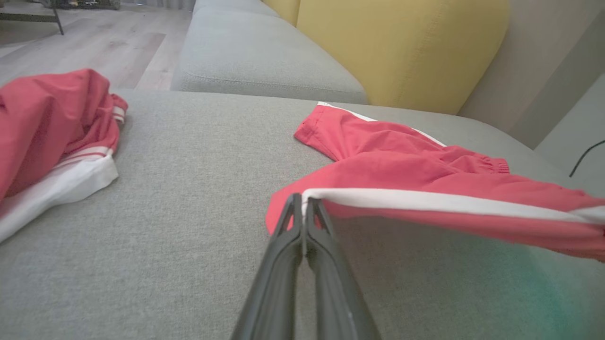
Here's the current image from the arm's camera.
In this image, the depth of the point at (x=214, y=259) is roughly 18.1 centimeters.
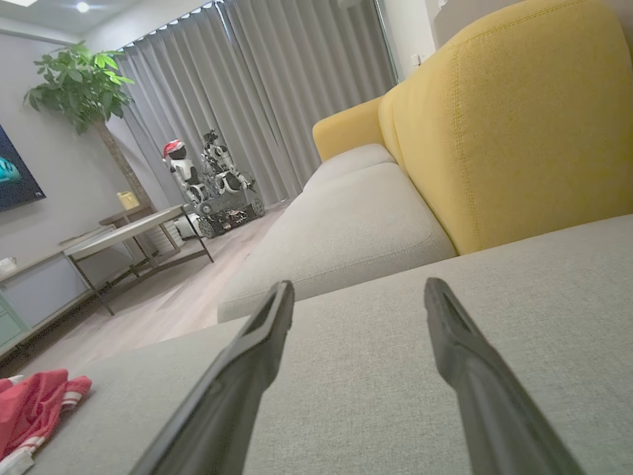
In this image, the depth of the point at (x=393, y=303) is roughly 39.1 centimeters.
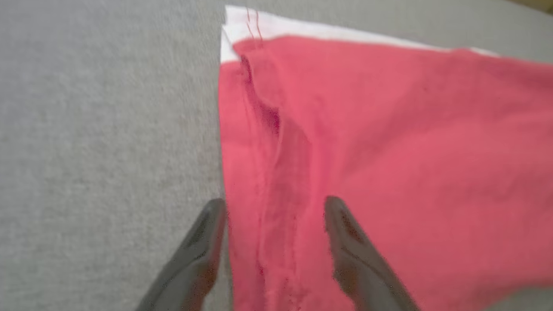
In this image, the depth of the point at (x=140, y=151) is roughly 12.1 centimeters.
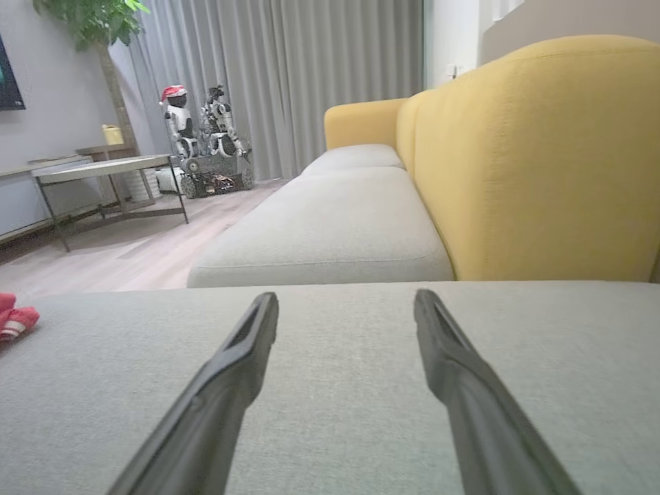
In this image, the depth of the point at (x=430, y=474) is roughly 20.1 centimeters.
